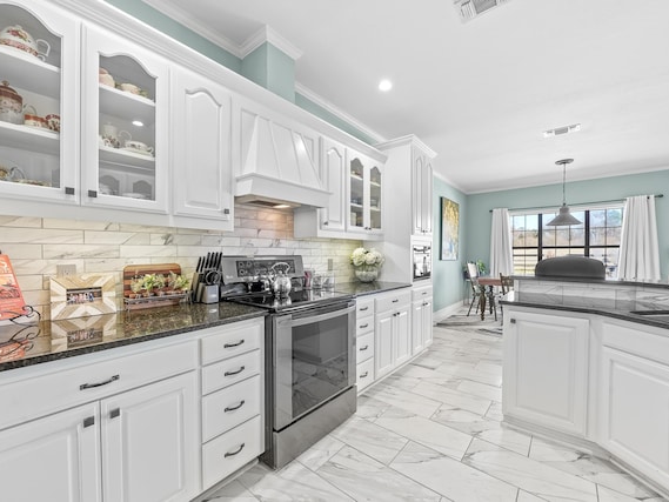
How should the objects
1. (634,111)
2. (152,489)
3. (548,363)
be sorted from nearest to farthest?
(152,489) < (548,363) < (634,111)

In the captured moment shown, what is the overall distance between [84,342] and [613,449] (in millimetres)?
2823

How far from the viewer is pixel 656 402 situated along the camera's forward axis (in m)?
1.56

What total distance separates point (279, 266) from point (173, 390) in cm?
140

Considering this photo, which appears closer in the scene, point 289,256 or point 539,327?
point 539,327

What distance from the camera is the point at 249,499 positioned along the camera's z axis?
1610 millimetres

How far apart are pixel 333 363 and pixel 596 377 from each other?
1707mm

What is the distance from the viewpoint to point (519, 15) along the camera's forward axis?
80.6 inches

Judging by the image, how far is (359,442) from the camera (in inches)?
82.5

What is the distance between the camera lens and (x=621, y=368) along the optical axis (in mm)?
1739

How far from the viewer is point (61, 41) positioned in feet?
4.60

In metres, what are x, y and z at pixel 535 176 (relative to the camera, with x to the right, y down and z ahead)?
(4.15, -1.53, 6.15)

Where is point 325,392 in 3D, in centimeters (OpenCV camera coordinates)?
(-7, 101, 217)

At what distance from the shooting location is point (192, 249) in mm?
2169

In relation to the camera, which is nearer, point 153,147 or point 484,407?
point 153,147

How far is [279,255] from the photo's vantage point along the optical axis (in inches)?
108

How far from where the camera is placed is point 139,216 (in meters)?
1.67

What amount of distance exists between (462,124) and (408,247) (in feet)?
5.76

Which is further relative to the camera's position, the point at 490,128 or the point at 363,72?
the point at 490,128

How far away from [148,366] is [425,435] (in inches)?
74.0

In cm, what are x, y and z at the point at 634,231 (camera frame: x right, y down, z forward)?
(551, -37, 546)

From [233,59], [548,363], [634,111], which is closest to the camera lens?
[548,363]

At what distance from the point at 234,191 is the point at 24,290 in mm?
1193
